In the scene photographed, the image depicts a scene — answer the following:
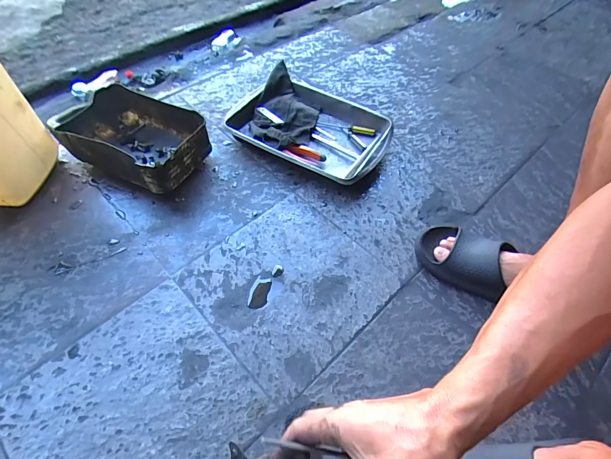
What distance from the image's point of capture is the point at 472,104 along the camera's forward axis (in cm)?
90.9

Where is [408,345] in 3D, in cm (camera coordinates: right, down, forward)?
(16.5, 18.5, 55.6)

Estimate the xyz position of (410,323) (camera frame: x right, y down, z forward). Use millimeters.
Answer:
(174, 156, 576)

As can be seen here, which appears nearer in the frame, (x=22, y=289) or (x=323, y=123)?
(x=22, y=289)

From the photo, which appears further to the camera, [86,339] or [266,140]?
[266,140]

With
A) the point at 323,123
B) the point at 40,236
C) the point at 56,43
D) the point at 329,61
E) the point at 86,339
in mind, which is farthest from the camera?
the point at 56,43

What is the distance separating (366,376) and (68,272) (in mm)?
536

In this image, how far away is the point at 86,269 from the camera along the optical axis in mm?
616

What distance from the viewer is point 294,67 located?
0.980 m

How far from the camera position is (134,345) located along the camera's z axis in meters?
0.543

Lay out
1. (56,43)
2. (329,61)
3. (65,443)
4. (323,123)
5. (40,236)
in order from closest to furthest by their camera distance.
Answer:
(65,443), (40,236), (323,123), (329,61), (56,43)

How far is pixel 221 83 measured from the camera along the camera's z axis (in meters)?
0.946

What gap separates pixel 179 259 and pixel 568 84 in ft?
3.680

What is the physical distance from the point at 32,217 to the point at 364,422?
2.402ft

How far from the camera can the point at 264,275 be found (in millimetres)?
617

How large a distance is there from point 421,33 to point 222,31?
2.146 ft

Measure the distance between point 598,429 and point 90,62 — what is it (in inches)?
55.76

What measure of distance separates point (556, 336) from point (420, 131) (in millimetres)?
678

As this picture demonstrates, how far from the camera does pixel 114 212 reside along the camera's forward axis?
2.265 ft

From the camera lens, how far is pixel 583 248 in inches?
10.39

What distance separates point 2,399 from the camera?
494 millimetres

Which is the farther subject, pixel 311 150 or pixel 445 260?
pixel 311 150

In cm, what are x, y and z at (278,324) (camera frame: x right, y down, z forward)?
(-4.4, 15.5, 56.7)
